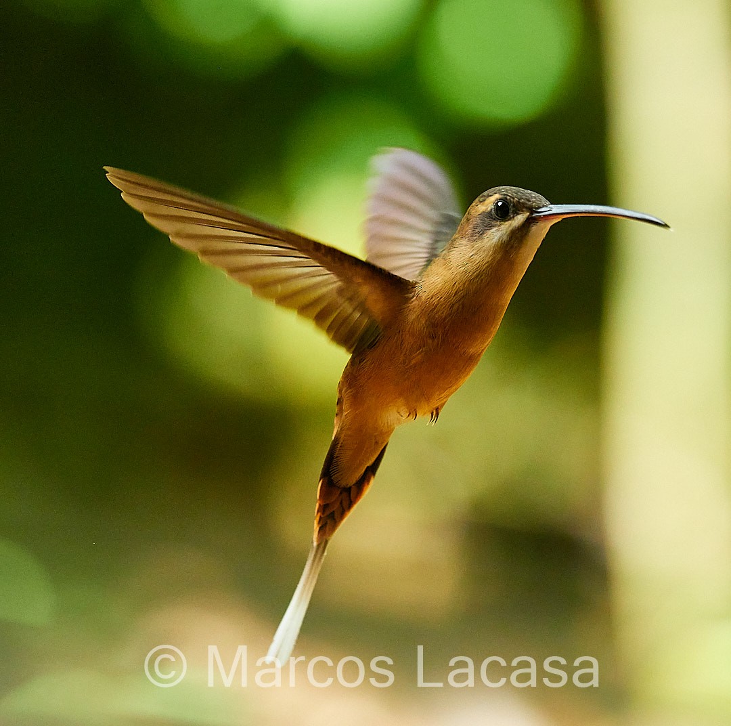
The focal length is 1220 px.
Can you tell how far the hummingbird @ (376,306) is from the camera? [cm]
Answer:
roughly 24.2 centimetres
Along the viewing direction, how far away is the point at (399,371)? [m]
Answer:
roughly 0.240 metres
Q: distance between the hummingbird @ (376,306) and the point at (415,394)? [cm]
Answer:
roughly 1.9 centimetres
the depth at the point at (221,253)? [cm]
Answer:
roughly 22.7 centimetres
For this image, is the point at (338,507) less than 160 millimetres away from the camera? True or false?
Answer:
false
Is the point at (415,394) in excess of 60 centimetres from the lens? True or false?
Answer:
false
